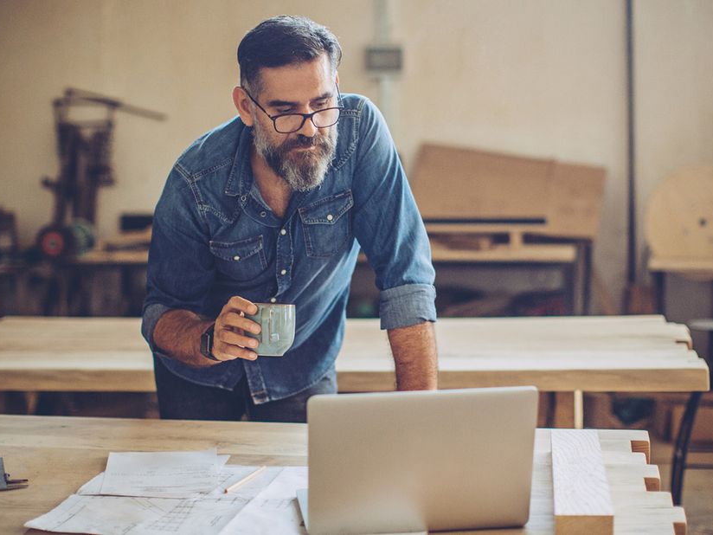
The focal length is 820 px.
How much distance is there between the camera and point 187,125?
207 inches

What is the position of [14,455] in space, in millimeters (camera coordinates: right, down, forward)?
(-677, 372, 1626)

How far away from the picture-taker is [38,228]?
5.48 meters

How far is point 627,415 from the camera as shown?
4268 mm

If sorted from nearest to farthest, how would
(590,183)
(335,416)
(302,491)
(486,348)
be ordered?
(335,416)
(302,491)
(486,348)
(590,183)

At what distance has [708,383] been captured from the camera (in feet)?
7.08

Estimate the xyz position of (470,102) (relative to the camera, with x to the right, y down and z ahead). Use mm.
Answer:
(695, -1006, 4965)

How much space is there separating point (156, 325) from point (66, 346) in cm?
106

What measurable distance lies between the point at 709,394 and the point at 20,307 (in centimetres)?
414

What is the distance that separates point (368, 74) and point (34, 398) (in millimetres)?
2936

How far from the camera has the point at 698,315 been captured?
4726mm

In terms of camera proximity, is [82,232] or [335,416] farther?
[82,232]

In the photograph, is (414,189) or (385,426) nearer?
(385,426)

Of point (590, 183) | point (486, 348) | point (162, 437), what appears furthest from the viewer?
point (590, 183)

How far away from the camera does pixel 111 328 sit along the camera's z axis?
3044mm

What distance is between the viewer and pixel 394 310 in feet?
5.75

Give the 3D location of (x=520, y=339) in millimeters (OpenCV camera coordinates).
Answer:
(535, 236, 2651)

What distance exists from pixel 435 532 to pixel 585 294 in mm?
3747

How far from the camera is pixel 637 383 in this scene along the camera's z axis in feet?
7.19

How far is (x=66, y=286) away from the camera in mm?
5053

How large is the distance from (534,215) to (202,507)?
11.5 ft

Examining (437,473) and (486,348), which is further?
(486,348)

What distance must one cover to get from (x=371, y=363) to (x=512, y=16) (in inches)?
124
